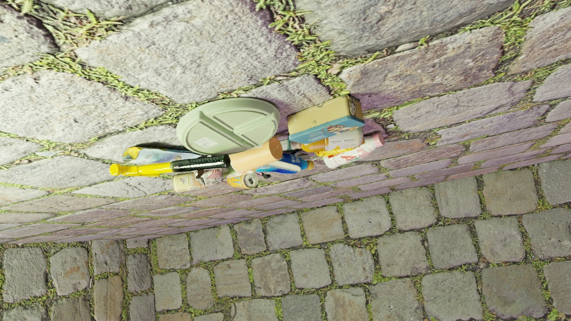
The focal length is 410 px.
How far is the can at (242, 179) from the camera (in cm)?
139.6
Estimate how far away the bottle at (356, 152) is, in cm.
128.2
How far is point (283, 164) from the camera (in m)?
1.242
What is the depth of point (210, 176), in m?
1.204
